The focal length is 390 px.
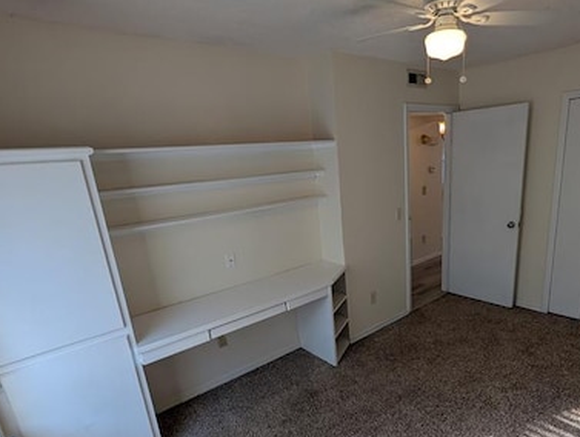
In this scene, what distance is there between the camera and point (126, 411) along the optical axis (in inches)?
85.6

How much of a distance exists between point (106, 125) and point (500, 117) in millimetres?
3257

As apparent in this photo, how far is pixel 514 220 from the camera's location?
3579 millimetres

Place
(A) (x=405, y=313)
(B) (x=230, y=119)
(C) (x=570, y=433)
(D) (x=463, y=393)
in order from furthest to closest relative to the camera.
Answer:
1. (A) (x=405, y=313)
2. (B) (x=230, y=119)
3. (D) (x=463, y=393)
4. (C) (x=570, y=433)

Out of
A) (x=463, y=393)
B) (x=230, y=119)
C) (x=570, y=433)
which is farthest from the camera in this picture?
(x=230, y=119)

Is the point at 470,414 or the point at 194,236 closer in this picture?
the point at 470,414

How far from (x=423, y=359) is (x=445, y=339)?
405 mm

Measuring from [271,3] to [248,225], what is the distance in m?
1.45

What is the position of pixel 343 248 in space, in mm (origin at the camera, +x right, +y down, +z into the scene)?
(475, 269, 3239)

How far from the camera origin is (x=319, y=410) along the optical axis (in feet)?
8.29

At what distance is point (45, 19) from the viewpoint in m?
2.35

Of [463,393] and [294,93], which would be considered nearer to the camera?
[463,393]

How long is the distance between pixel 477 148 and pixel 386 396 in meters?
2.63

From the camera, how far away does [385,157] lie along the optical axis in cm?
344

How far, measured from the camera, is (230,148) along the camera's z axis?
2.75m

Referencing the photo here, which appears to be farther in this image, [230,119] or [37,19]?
[230,119]

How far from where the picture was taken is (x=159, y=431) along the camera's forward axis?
2.32m

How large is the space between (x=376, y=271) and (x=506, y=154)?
1696 mm

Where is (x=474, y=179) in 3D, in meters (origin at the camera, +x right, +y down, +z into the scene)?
(1.93, -0.39, 3.89)

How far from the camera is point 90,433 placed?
2072 mm

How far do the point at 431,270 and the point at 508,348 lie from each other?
2.27 metres

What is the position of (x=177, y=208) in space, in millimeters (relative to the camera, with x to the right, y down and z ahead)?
(-713, -39, 2756)

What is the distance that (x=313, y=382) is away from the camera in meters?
2.87
